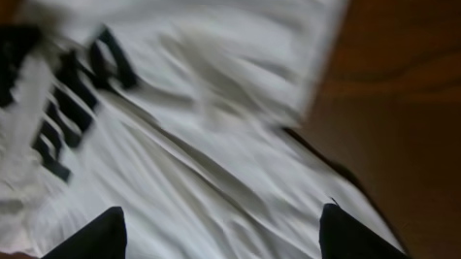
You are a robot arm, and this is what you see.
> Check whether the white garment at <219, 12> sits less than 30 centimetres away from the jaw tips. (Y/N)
Y.
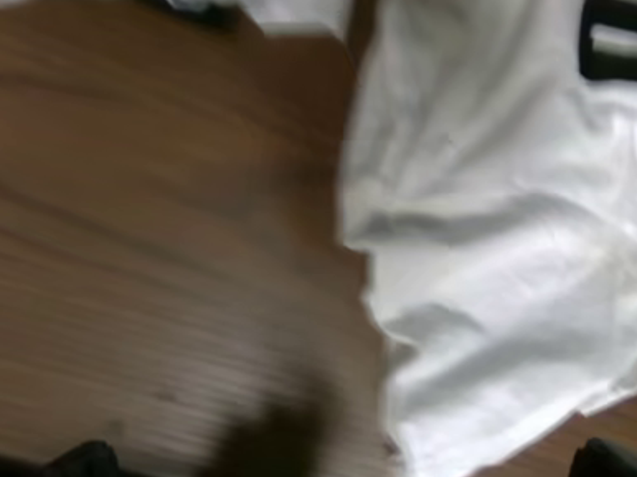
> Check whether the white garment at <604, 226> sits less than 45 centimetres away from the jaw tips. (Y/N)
Y.
